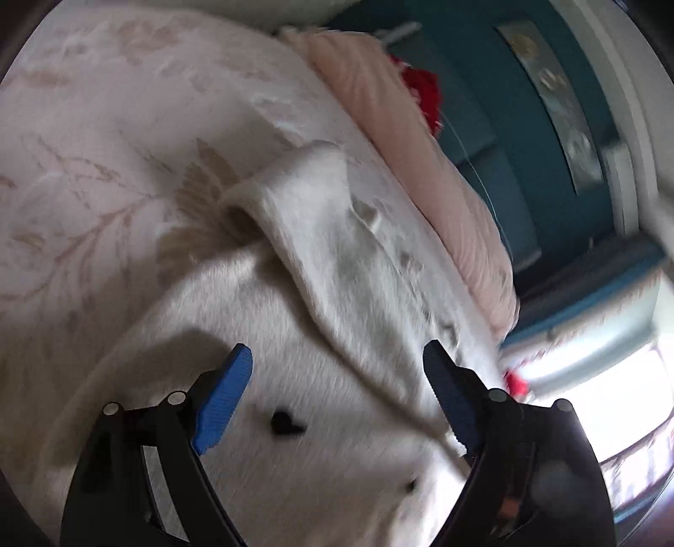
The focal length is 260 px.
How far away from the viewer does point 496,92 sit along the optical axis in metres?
1.07

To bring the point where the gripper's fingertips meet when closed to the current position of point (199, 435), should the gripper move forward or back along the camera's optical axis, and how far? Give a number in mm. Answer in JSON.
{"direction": "back", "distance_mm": 73}

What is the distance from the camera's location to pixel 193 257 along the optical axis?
0.435 ft

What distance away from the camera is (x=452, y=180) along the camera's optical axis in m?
0.78

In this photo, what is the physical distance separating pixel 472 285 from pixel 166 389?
3.721 ft

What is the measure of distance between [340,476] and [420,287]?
34.9 cm

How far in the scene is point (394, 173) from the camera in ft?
2.33

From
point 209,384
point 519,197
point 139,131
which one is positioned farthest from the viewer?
point 519,197

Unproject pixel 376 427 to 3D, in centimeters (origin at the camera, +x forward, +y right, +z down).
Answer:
(18.3, 3.4, 12.6)

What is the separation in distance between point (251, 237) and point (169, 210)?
0.06 m

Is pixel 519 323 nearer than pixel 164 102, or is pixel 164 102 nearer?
pixel 164 102

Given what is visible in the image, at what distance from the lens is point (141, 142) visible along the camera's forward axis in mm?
117

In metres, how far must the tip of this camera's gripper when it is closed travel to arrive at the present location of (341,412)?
0.07

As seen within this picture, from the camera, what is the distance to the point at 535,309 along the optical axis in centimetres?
152.3

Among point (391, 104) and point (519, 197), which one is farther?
point (519, 197)

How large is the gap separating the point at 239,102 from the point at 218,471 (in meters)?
0.31

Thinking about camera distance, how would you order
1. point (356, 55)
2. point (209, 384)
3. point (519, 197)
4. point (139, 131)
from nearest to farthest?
1. point (209, 384)
2. point (139, 131)
3. point (356, 55)
4. point (519, 197)

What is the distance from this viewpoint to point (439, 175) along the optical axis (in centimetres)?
73.2

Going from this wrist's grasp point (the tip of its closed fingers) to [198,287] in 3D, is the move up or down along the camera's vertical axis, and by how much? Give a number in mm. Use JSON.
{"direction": "up", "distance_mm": 28}

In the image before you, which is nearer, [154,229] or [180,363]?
[180,363]

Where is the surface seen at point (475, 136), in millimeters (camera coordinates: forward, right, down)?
(1254, 867, -846)

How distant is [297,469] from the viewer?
0.12 m

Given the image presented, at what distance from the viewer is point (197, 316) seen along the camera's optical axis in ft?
0.36

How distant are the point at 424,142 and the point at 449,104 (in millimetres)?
860

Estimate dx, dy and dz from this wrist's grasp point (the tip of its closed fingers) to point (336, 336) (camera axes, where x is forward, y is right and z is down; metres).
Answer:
(0.051, 0.002, 0.010)

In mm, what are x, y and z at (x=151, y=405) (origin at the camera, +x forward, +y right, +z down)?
(76, -75, 54)

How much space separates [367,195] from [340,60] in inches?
20.13
